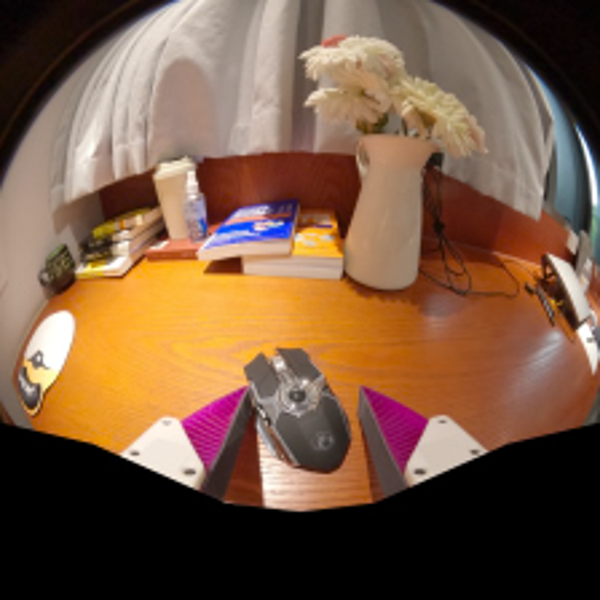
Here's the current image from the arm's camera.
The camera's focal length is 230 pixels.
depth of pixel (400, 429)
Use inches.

Pixel (400, 429) sits about 3.8 inches away.

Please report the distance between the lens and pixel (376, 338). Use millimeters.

258 millimeters or so.

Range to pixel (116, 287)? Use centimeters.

33.6 centimeters.

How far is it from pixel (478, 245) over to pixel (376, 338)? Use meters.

Looks like 0.501 meters.

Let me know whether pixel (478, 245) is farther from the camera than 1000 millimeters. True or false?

False.

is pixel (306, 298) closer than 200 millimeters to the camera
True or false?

False.

